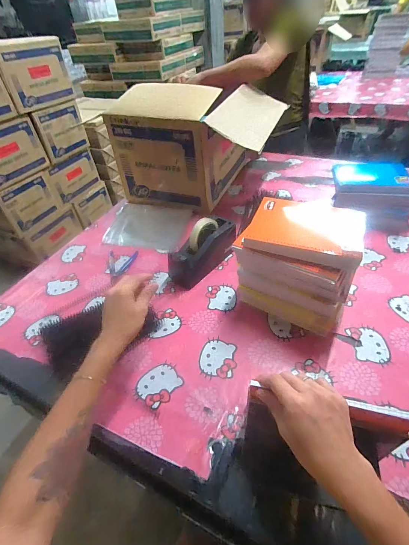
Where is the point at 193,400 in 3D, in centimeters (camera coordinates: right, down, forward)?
(-2.1, 23.6, 52.5)

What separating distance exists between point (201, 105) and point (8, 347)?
816 millimetres

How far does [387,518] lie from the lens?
282 millimetres

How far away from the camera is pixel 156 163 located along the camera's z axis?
0.91 metres

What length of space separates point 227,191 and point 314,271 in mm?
656

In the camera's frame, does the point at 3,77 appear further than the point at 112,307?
Yes

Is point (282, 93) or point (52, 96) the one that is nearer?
point (282, 93)

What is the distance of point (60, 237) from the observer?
7.138 ft

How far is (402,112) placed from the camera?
171.4 centimetres

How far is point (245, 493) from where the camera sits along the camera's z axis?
16.76 inches

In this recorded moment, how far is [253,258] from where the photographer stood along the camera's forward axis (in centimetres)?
55.7

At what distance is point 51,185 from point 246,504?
6.847 feet

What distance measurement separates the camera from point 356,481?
29.5 centimetres

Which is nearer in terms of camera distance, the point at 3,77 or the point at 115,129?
the point at 115,129

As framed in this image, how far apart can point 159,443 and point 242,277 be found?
34.1cm

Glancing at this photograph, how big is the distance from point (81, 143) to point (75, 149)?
0.07 metres

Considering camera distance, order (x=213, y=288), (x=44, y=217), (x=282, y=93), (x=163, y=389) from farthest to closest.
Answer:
(x=44, y=217) → (x=282, y=93) → (x=213, y=288) → (x=163, y=389)

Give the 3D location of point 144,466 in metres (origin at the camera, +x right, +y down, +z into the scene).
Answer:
(-0.096, 0.311, 0.457)

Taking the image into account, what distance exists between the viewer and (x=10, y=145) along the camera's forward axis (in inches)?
64.28

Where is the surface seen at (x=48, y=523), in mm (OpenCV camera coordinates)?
(-173, 278, 317)

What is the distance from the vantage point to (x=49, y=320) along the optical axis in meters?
0.68

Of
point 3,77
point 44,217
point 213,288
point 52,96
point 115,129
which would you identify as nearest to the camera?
point 213,288

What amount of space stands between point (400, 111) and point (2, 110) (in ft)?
7.61
